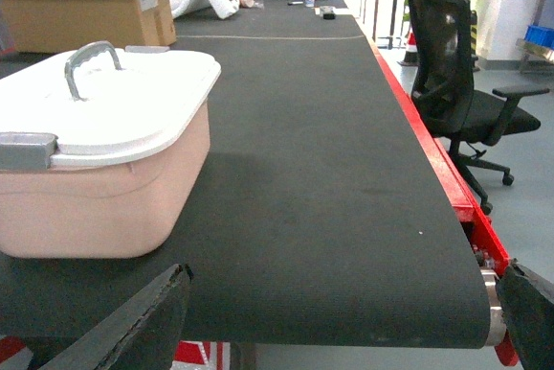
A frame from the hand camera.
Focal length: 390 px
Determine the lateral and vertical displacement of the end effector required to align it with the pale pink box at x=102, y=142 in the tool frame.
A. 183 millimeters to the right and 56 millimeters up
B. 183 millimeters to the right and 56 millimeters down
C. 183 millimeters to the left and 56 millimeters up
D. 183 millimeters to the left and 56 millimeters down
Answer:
D.
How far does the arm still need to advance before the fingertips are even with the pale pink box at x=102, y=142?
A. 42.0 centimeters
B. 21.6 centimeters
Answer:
B.
